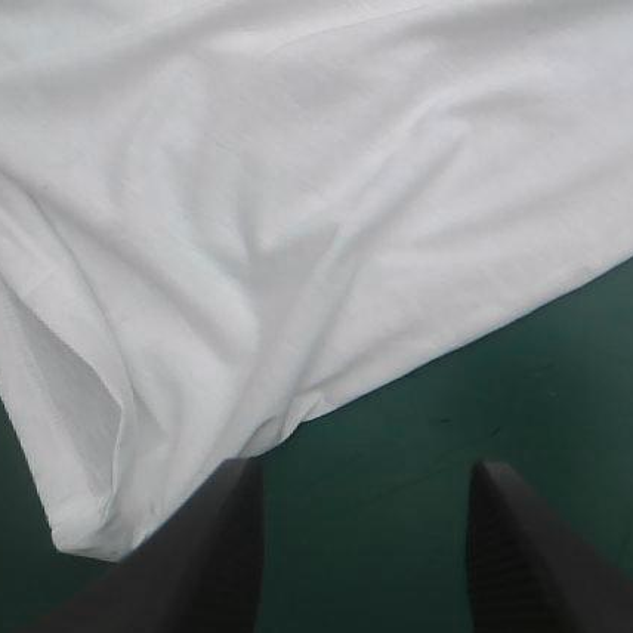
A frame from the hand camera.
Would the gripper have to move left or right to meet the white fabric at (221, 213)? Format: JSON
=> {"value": "left"}
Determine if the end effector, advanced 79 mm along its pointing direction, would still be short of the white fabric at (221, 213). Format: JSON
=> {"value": true}
